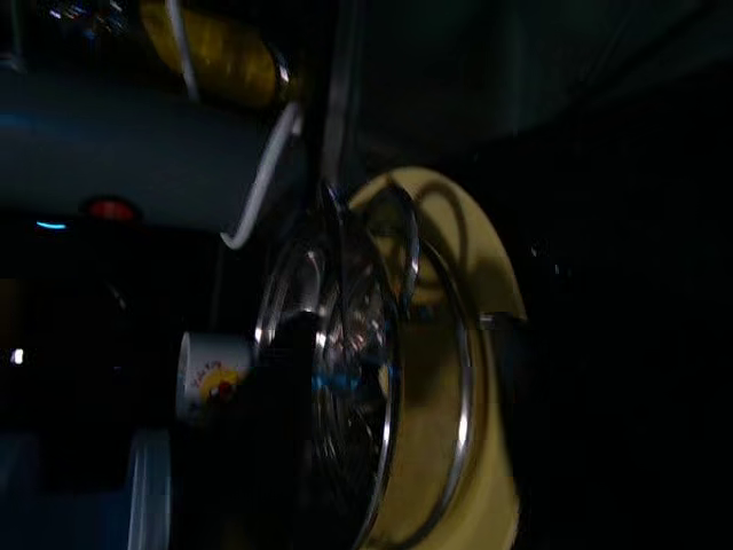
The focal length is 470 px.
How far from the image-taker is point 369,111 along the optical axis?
45.6cm

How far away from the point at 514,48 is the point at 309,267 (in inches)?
16.11

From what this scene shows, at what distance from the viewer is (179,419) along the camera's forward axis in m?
0.431

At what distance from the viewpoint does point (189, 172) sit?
390 mm

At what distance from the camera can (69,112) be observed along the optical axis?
34.4 centimetres

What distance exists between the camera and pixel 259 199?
39.9 cm

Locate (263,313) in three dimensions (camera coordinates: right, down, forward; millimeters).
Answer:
(-63, 25, 281)

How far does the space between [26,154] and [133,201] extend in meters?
0.077

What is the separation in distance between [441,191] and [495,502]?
0.419 feet

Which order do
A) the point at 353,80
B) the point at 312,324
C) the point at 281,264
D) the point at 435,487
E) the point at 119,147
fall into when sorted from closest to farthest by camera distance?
the point at 312,324 → the point at 435,487 → the point at 281,264 → the point at 119,147 → the point at 353,80

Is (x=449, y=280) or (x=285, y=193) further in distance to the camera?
(x=285, y=193)

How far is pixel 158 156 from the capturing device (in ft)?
1.240

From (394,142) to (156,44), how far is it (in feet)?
0.780

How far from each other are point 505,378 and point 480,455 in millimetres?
100

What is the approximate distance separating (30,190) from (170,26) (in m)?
0.195

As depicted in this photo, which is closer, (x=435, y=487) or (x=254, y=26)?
(x=435, y=487)

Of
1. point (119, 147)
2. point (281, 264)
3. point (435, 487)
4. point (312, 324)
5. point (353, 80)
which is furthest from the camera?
point (353, 80)

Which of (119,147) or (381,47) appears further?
(381,47)

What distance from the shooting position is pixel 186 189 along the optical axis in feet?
1.293

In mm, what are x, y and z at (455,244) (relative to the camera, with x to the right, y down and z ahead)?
(37, -12, 200)

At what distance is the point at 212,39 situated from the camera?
1.494ft

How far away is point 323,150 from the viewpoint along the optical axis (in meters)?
0.442

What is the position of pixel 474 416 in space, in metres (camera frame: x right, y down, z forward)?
(0.040, 0.054, 0.174)
